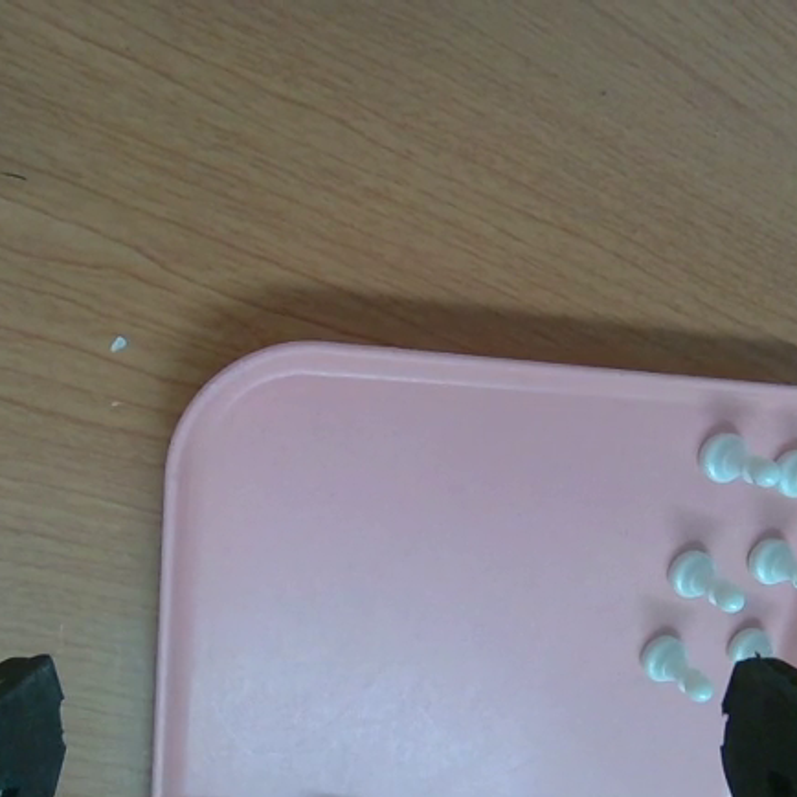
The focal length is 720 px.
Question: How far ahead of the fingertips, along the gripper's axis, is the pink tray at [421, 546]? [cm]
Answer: 10.4 centimetres

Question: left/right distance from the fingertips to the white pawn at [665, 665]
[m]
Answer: right by 0.090 metres

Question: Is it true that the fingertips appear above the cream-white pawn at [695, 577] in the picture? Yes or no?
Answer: no

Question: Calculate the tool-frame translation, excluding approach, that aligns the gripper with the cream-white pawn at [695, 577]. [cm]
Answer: right by 9.8 centimetres / down by 6.5 centimetres

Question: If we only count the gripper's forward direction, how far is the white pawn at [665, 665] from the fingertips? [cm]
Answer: 11.2 centimetres

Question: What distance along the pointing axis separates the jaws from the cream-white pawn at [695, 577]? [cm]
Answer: 12.0 centimetres

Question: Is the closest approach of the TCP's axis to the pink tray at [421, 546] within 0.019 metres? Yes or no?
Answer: no

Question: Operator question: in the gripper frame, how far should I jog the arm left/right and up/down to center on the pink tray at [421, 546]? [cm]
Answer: right by 0.8 centimetres / down by 4.3 centimetres

